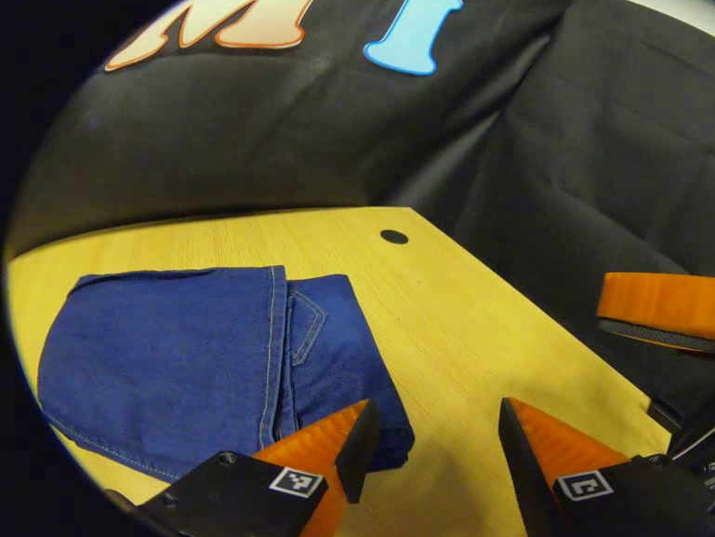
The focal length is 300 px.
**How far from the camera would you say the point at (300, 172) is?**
498 millimetres

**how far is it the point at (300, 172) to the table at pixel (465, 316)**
384 millimetres

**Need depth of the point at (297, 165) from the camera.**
484 millimetres

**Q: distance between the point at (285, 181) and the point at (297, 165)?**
37 millimetres

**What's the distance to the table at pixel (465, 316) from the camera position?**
346 millimetres

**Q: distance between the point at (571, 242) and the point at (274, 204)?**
591 millimetres

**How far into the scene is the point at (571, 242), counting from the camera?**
491 millimetres

